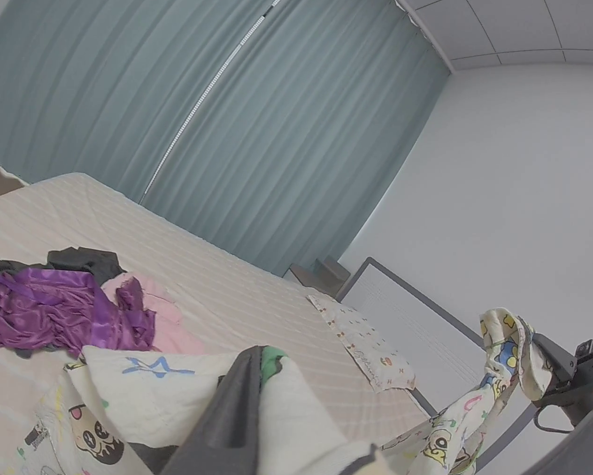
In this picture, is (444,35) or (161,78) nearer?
(161,78)

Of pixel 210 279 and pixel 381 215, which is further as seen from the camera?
pixel 381 215

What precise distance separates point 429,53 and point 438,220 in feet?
5.374

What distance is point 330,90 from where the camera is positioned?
1.597m

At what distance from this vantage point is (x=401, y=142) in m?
2.000

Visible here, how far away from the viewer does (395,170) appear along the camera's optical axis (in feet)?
6.822

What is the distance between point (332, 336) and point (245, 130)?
1348 millimetres

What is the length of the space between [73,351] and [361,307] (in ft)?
5.532

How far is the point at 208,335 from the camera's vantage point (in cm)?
65.1

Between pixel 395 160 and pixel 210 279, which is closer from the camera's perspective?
pixel 210 279

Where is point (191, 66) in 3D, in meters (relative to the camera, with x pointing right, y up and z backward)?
(-0.617, 1.063, -1.198)

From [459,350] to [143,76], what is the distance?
7.729 ft

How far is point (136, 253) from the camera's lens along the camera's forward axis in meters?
0.750

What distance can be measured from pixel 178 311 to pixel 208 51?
151.1cm

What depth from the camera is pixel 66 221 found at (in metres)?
0.586

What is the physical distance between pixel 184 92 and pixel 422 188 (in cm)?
182.6

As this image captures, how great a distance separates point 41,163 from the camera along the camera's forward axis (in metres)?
1.004

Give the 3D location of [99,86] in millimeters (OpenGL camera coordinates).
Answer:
(-1176, 931, -1018)

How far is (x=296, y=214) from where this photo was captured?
1867 mm

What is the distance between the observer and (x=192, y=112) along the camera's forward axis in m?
1.307

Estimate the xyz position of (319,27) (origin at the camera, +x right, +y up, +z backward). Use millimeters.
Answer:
(212, 1487, -1386)
